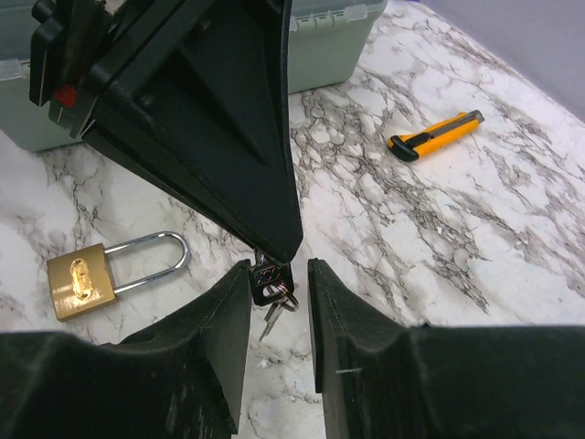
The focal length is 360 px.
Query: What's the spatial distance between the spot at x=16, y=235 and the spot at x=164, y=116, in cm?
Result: 32 centimeters
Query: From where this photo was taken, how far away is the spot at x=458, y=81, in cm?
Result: 51 centimeters
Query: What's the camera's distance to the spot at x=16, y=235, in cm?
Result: 33 centimeters
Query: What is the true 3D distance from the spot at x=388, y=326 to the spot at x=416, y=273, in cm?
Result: 29 centimeters
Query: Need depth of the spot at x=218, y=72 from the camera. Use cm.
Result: 11 centimeters
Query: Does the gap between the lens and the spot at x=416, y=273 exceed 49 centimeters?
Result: nope
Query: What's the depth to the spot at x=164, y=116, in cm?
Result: 10 centimeters
